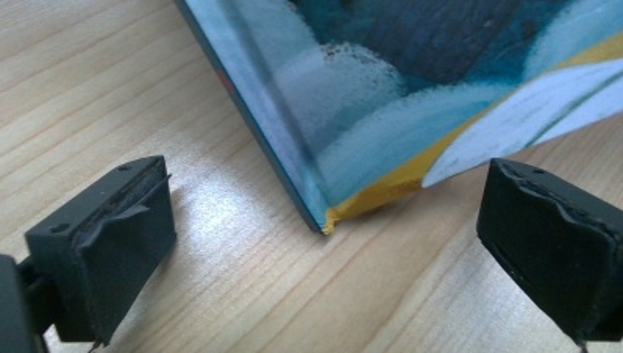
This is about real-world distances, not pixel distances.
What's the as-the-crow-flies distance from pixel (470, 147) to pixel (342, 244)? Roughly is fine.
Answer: 5 centimeters
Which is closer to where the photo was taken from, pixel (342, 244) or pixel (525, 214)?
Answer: pixel (525, 214)
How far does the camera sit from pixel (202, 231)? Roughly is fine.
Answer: 10 centimeters
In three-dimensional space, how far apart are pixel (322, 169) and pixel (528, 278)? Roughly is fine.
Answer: 6 centimeters
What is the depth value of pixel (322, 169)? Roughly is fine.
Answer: 10 centimeters
